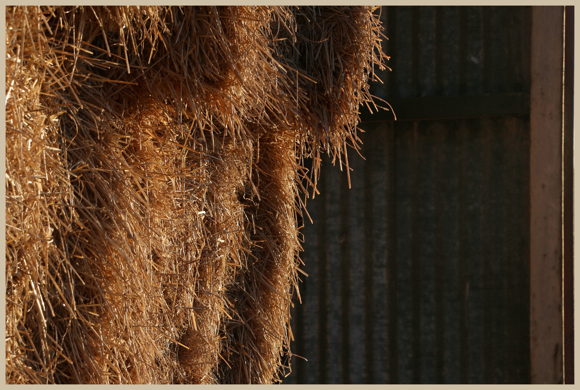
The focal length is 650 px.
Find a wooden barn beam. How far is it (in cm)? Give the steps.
Position in the image: (547, 194)
Opposite edges: (547, 8), (547, 382)
Apparent size = 382 − 8 = 374 px
Real size ≈ 163.1 cm
Depth = focal length × real size / apparent size = 650 × 163.1 / 374 = 283.5 cm
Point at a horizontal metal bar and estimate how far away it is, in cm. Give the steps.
Position in the image: (452, 107)
Opposite edges: (361, 112), (528, 102)
Apparent size = √((528 − 361)² + (112 − 102)²) = 167 px
Real size ≈ 74.9 cm
Depth = focal length × real size / apparent size = 650 × 74.9 / 167 = 291.5 cm
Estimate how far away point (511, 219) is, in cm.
288.8
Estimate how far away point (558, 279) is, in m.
2.82
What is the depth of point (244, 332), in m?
2.20
